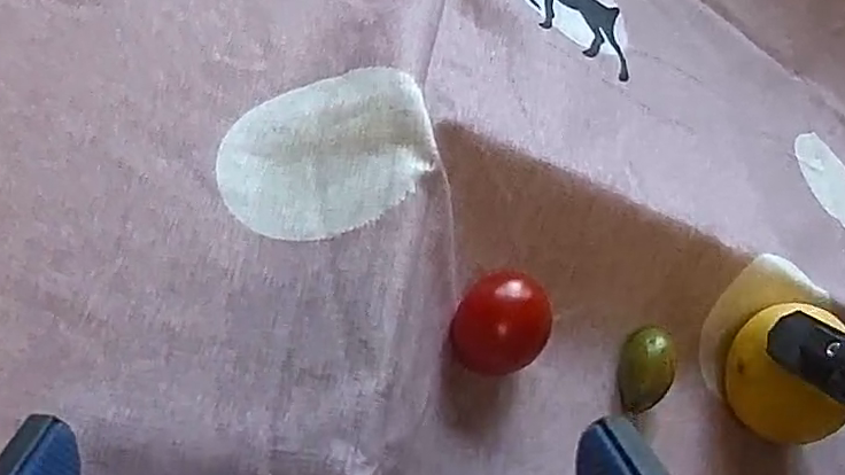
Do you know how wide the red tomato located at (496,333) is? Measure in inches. 1.1 in.
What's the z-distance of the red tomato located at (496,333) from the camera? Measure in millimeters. 191 mm.
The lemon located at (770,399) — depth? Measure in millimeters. 201 mm.
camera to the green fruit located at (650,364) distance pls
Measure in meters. 0.208 m.
